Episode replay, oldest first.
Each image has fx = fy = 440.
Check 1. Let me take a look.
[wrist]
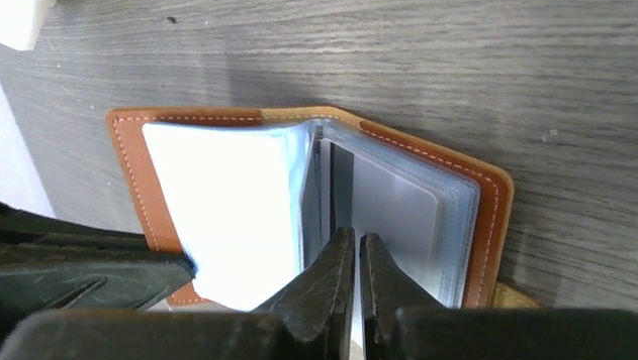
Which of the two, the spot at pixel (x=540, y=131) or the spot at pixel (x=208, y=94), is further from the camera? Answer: The spot at pixel (x=208, y=94) is the more distant one.
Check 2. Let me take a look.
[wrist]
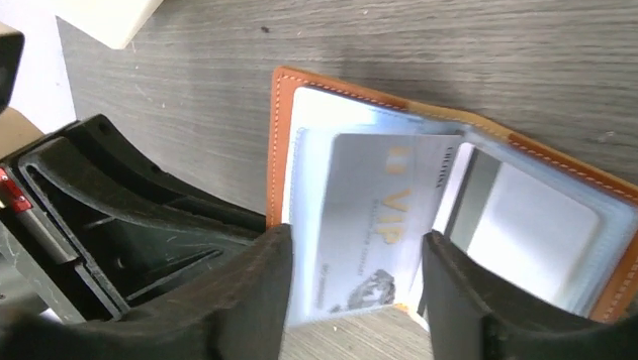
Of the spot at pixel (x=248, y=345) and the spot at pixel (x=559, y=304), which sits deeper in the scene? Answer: The spot at pixel (x=559, y=304) is the farther one.
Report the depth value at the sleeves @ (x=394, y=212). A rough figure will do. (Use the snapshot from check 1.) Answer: It's roughly 14 centimetres from the lens.
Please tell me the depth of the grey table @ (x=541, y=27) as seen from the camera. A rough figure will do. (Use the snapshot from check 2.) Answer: Around 14 centimetres.
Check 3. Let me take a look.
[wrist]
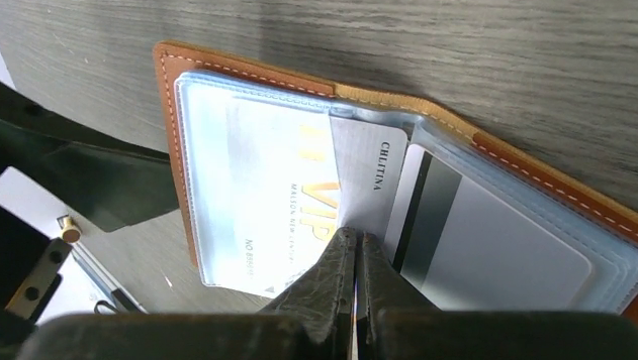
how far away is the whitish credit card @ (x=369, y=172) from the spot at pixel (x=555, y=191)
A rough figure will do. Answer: About 5 centimetres.
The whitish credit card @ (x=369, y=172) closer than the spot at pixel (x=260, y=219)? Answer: Yes.
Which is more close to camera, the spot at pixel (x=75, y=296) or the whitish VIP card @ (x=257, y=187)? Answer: Should be the whitish VIP card @ (x=257, y=187).
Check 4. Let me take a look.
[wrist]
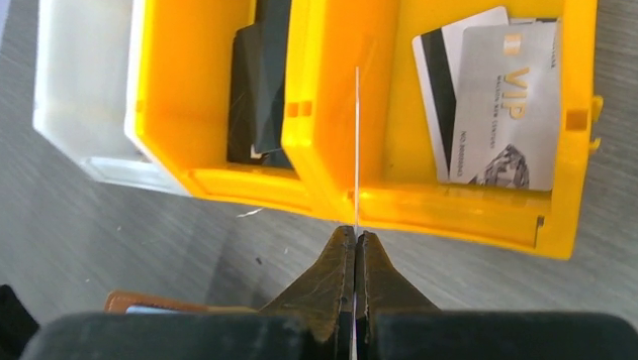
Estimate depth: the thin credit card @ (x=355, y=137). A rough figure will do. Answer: It's 23 centimetres away.
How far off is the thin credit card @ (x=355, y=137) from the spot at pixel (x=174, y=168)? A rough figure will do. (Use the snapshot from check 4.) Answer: I get 13 centimetres.
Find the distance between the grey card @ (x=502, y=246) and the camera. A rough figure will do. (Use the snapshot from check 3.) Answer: It's roughly 10 centimetres from the lens.
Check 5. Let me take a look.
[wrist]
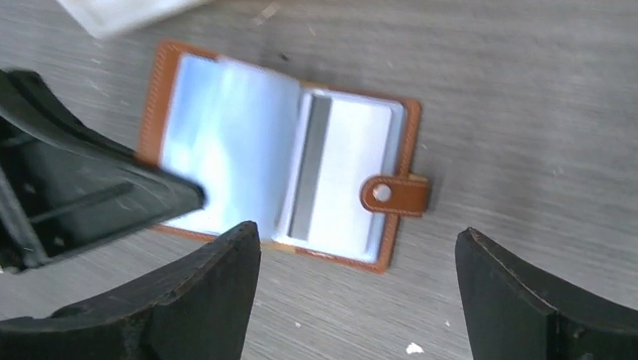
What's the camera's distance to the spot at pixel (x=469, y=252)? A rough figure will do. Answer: I'd say 13 centimetres.
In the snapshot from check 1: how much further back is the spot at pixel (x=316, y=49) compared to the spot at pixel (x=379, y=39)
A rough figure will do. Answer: It's 2 centimetres deeper.
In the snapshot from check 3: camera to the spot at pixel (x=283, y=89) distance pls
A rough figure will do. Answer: It's about 13 centimetres away.
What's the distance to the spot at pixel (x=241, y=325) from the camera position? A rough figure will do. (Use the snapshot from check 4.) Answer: It's 3 centimetres away.
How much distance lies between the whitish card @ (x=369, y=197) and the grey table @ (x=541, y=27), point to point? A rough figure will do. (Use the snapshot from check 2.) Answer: Best guess: 8 centimetres.
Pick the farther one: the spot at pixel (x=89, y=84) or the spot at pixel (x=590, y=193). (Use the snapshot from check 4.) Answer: I'd go with the spot at pixel (x=89, y=84).
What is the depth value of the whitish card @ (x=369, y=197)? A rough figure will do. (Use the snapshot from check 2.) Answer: Looks like 16 centimetres.
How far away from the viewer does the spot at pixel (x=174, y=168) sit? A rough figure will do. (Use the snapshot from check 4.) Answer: 29 centimetres or so.
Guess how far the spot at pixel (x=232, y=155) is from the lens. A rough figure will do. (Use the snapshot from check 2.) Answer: Looks like 31 centimetres.
